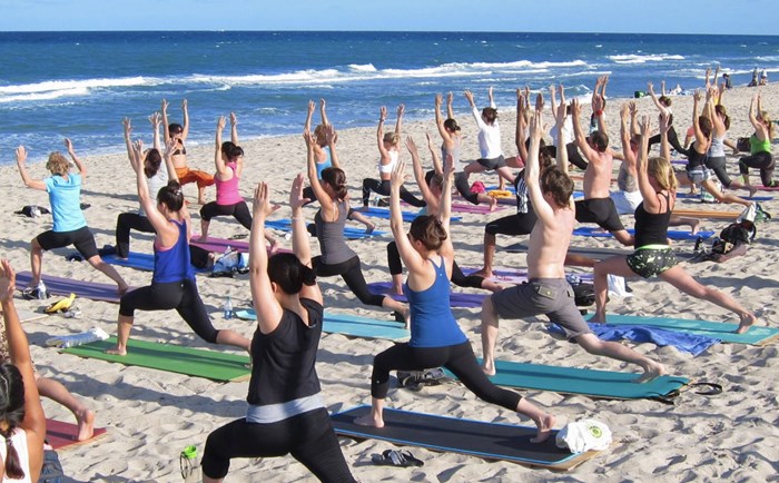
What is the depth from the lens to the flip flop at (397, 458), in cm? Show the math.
Edge pixels: (371, 457), (423, 461)
Physical size across the line of sight ≈ 31.0 cm
Size in the image = sqrt((423 - 371)^2 + (461 - 457)^2) = 52 px
Focal length ≈ 1020 px
Distance from the camera = focal length * physical size / size in the image = 1020 * 31.0 / 52 = 608.1 cm
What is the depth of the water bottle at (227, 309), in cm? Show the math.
Edge pixels: (227, 296), (228, 319)
Physical size across the line of sight ≈ 22.5 cm
Size in the image = sqrt((228 - 227)^2 + (319 - 296)^2) = 23 px
Distance from the camera = focal length * physical size / size in the image = 1020 * 22.5 / 23 = 997.8 cm
